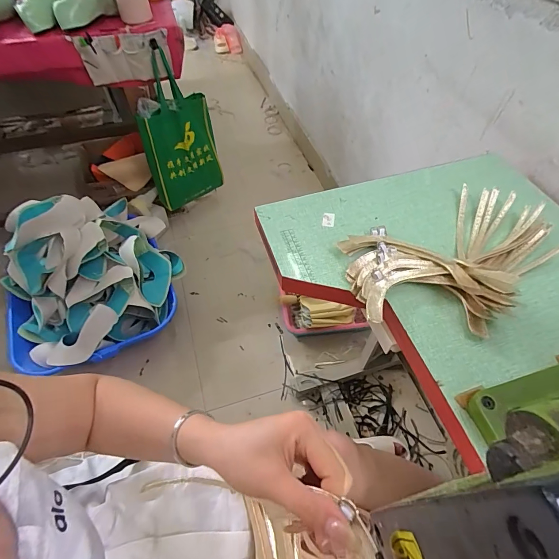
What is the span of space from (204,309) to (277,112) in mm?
1540

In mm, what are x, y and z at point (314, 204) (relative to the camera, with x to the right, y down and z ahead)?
(63, -134, 612)

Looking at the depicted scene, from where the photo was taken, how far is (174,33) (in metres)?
1.096

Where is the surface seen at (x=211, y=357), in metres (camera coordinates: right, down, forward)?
(-0.244, 0.282, 1.223)

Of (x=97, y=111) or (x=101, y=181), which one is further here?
(x=97, y=111)

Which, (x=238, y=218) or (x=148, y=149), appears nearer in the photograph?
(x=148, y=149)

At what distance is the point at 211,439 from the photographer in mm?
281

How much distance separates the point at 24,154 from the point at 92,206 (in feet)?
3.913

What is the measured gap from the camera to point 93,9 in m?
1.148

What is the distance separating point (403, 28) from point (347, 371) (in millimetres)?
1042

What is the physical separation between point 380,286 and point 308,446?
0.288 metres

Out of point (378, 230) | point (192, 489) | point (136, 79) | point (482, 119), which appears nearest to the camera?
point (192, 489)

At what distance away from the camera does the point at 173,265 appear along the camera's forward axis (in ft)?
3.903

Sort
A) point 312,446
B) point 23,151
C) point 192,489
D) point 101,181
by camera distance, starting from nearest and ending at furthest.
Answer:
point 312,446 < point 192,489 < point 101,181 < point 23,151

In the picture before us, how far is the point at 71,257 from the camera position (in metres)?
1.037

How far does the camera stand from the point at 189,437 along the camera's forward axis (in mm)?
292

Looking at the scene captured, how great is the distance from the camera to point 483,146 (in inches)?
31.12

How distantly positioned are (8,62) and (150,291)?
2.888 ft

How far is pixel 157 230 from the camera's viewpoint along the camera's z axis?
4.326 ft

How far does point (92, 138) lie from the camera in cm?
189.8

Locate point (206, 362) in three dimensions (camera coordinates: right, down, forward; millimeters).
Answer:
(-259, 296, 1208)

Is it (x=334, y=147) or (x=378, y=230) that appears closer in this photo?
(x=378, y=230)

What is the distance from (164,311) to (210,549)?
2.601 feet
